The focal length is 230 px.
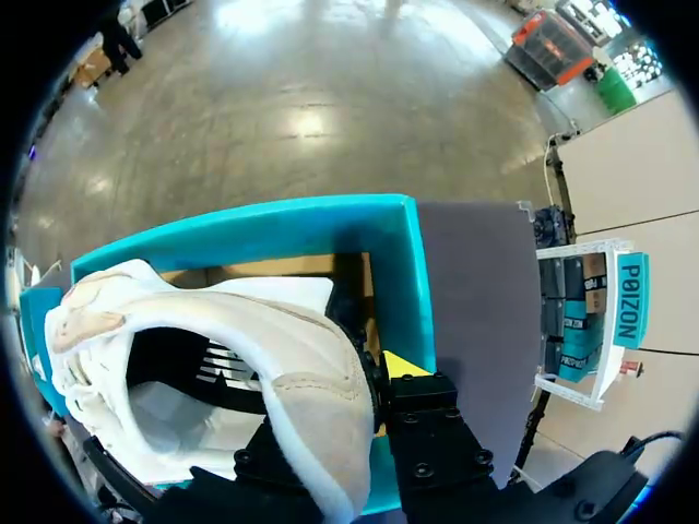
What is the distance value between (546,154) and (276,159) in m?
2.248

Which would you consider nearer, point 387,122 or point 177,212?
point 177,212

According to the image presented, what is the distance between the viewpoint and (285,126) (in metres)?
1.050

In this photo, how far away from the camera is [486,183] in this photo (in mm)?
1253

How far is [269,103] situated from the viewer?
1.039 meters

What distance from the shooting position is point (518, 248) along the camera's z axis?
1.098ft

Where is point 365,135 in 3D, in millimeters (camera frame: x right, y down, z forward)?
(4, -737, 1126)

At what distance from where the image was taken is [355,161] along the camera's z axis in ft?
3.635

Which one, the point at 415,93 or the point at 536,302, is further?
the point at 415,93

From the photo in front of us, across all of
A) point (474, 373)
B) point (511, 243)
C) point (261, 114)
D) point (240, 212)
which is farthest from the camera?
point (261, 114)

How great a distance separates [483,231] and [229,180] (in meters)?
1.174

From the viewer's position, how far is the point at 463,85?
131.0 centimetres

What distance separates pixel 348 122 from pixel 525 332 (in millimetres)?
1285

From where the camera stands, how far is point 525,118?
4.707ft

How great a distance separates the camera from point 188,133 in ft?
3.059

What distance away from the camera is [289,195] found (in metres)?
1.040

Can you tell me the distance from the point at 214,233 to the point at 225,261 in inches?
4.02

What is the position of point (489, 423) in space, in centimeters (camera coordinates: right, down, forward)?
(23.3, 28.8, 30.9)

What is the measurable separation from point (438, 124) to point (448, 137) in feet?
0.342

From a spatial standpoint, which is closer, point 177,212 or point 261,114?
point 177,212

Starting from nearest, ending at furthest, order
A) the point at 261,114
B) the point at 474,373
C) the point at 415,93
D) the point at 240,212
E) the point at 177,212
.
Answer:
1. the point at 240,212
2. the point at 474,373
3. the point at 177,212
4. the point at 261,114
5. the point at 415,93

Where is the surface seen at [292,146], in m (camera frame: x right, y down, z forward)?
(-0.384, -0.644, 1.052)

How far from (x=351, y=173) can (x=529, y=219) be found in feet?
3.062
